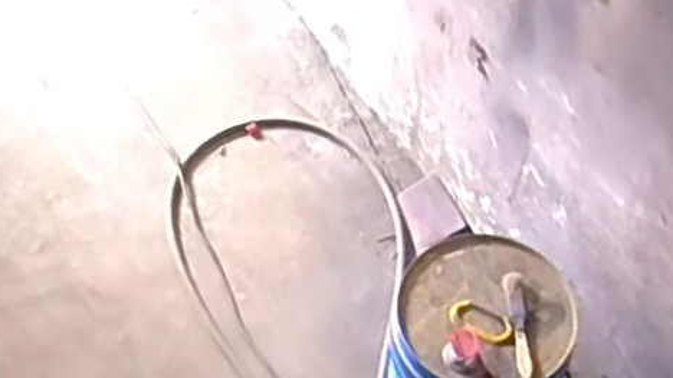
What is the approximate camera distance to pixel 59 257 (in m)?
1.733

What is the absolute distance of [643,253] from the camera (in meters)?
1.238

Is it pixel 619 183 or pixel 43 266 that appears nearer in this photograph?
pixel 619 183

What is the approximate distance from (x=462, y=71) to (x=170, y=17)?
994mm

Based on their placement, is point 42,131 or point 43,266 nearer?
point 43,266

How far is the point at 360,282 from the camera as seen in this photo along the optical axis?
1.704 metres

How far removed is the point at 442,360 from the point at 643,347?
1.144ft

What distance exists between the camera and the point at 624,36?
3.554 ft

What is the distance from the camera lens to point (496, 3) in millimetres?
1335

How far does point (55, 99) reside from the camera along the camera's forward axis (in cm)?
199.9

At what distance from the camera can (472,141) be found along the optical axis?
5.227ft

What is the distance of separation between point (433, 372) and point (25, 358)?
2.615ft

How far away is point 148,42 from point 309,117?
51.0 cm

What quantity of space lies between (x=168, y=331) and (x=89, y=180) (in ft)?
1.348

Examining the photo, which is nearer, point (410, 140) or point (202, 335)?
point (202, 335)

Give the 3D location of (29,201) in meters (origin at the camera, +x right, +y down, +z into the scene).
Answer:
(-0.633, 0.027, 1.826)

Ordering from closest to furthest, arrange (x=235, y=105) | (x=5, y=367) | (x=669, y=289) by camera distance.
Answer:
(x=669, y=289), (x=5, y=367), (x=235, y=105)

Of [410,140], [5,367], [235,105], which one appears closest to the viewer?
[5,367]

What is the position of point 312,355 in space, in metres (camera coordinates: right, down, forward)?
(-0.044, 0.307, 1.608)

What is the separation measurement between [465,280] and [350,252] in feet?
1.597

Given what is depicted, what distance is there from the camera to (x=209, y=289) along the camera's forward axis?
1.688m

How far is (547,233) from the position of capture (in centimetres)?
147.2

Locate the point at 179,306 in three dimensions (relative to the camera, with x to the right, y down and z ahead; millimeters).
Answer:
(-297, 223, 1658)
